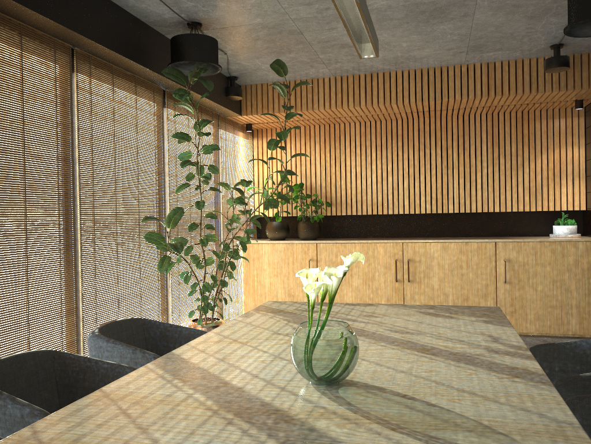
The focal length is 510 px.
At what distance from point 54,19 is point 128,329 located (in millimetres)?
2278

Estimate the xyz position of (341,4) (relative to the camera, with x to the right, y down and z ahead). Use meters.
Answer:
(0.28, -1.29, 3.05)

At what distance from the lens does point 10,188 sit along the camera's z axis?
3577mm

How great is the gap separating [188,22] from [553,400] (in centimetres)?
430

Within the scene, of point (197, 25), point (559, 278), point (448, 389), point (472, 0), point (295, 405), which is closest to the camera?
point (295, 405)

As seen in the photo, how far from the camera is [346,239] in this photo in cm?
788

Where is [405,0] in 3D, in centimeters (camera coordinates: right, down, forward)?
(96, -193, 448)

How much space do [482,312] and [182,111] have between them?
13.4ft

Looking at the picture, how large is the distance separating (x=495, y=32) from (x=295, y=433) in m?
4.95

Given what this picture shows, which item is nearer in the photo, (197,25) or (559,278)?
(197,25)

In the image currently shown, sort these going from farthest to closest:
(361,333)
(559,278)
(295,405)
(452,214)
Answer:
1. (452,214)
2. (559,278)
3. (361,333)
4. (295,405)

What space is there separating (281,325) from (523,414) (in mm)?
1762

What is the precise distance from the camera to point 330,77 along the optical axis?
687 cm

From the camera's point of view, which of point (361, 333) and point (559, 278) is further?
point (559, 278)

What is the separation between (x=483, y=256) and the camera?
6892 millimetres

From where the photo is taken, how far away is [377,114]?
728 cm

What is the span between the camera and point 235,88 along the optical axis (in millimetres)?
6686

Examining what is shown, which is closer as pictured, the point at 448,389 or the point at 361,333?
the point at 448,389

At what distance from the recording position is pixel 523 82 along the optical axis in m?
6.28

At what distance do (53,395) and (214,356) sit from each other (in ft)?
3.16

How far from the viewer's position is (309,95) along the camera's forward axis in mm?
6950

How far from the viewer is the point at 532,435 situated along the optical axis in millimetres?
1606

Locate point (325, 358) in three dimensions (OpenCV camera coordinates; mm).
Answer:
(120, 539, 2030)
